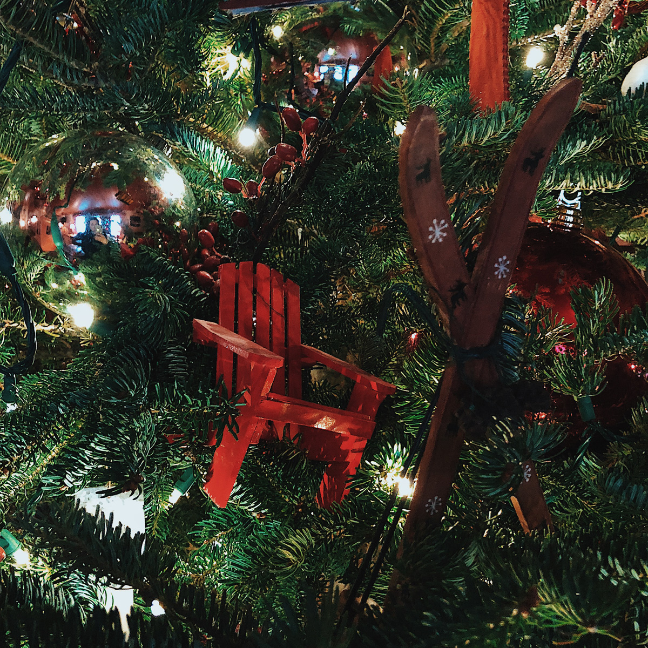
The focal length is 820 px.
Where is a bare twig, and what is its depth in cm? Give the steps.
Pixel: (316, 152)
Edges: (252, 259), (405, 6)
Span in the image = √((405 - 252)² + (259 - 6)²) = 296 px
True span ≈ 11.5 cm
Depth = focal length × true span / span in the image = 820 × 11.5 / 296 = 31.9 cm
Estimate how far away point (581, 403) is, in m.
0.273
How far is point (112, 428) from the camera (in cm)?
26.7
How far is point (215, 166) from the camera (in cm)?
36.9
